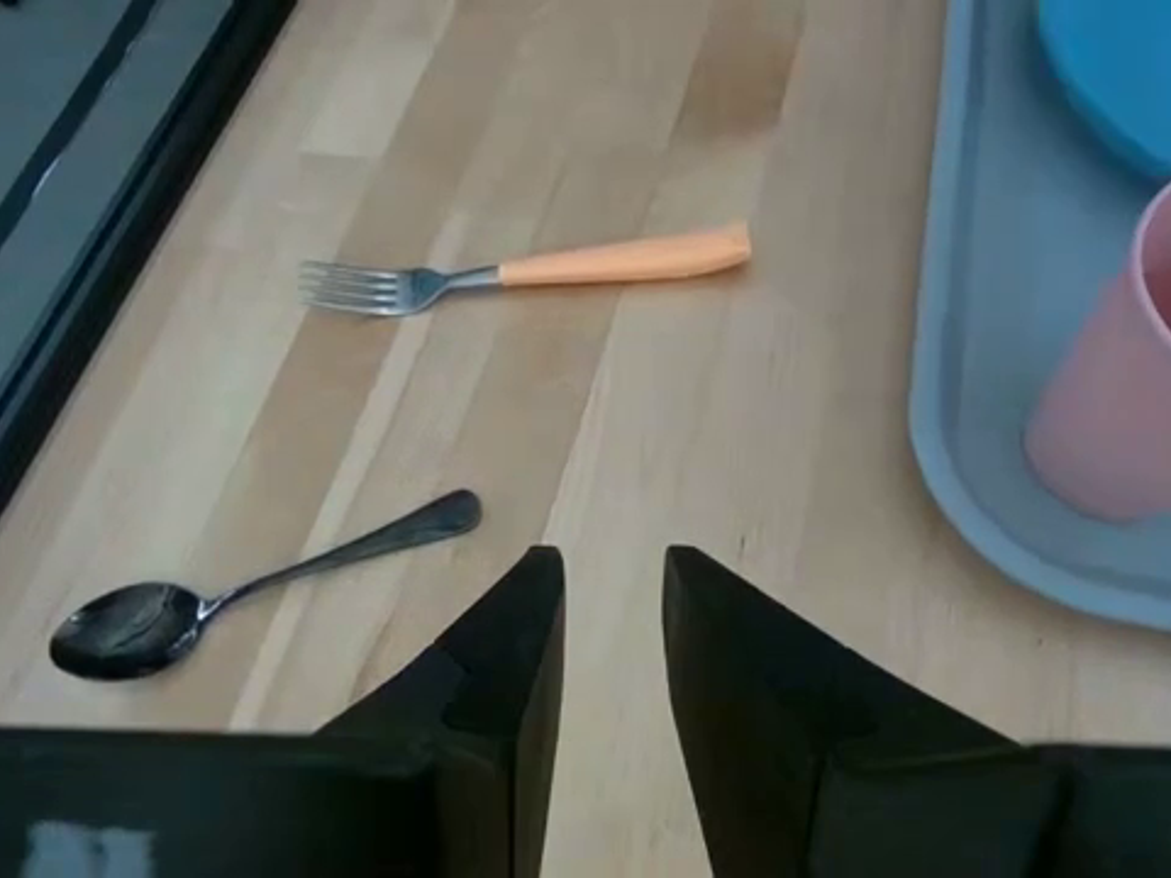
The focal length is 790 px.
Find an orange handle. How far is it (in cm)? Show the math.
Pixel: (674, 257)
Endpoints: (504, 284), (749, 244)
Span in the image = √((749 - 504)² + (284 - 244)²) = 248 px
Real span ≈ 11.0 cm
Depth = focal length · real span / span in the image = 790 · 11.0 / 248 = 35.0 cm
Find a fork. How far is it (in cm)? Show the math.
Pixel: (367, 291)
Endpoints: (306, 293), (751, 253)
Span in the image = √((751 - 306)² + (293 - 253)²) = 447 px
Real span ≈ 20.9 cm
Depth = focal length · real span / span in the image = 790 · 20.9 / 447 = 36.9 cm
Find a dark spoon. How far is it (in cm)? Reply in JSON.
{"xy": [132, 632], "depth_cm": 30.4}
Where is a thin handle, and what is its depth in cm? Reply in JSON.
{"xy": [452, 513], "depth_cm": 32.3}
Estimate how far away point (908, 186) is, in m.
0.359
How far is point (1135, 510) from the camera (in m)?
0.266
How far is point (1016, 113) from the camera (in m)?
0.362
